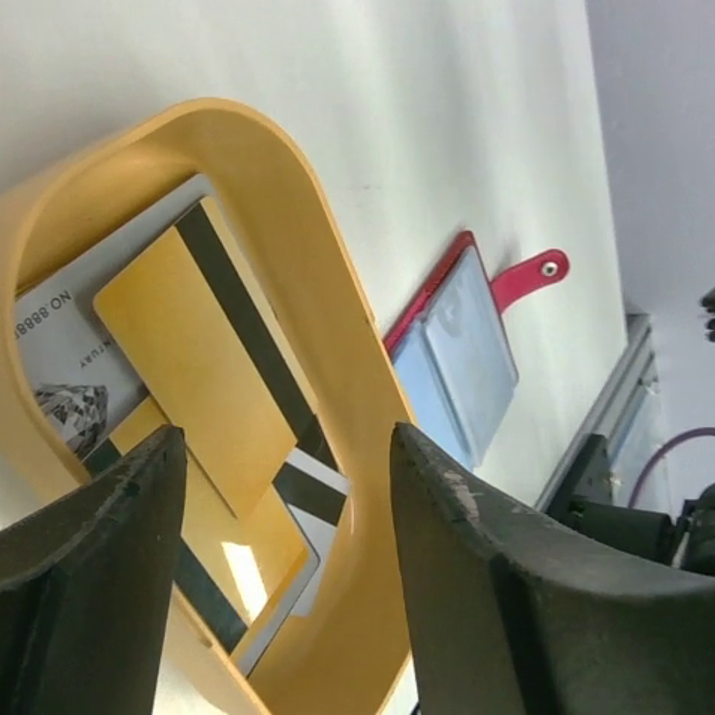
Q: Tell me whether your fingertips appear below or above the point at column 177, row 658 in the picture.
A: Above
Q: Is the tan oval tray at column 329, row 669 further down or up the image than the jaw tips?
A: Down
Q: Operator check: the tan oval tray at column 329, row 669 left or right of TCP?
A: Right
